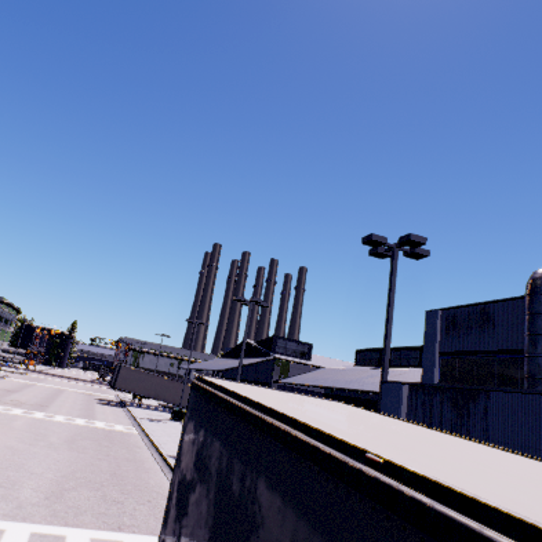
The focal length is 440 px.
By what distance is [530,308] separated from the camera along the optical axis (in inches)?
740

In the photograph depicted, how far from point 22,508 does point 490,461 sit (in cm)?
1282

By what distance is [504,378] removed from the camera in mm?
20735

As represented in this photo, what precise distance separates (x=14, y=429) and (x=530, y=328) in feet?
81.7

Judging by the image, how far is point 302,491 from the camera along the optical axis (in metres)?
3.00

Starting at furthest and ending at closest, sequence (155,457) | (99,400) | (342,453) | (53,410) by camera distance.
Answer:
(99,400), (53,410), (155,457), (342,453)

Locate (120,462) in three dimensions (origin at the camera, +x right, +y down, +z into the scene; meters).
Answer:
(-7.02, 8.88, 19.83)

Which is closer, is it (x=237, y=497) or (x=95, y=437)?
(x=237, y=497)

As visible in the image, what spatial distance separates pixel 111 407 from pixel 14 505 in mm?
35440

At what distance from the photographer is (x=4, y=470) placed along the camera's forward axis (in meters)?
14.7

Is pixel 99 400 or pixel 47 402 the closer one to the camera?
pixel 47 402

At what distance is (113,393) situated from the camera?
223 ft

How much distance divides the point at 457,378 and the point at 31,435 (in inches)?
862

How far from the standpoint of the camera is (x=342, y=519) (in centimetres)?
254

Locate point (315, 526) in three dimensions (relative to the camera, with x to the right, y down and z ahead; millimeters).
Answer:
(252, 1572, 2767)

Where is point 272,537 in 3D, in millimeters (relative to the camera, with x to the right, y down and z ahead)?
(-11, 1929, 3226)

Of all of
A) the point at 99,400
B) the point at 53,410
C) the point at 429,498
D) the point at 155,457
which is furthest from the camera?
the point at 99,400

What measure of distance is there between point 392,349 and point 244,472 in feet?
142

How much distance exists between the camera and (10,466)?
50.2 feet

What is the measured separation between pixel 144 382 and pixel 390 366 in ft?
88.5

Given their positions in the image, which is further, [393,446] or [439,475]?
[393,446]

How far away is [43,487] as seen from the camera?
45.2 ft

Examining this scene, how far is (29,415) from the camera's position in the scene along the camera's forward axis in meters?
28.1
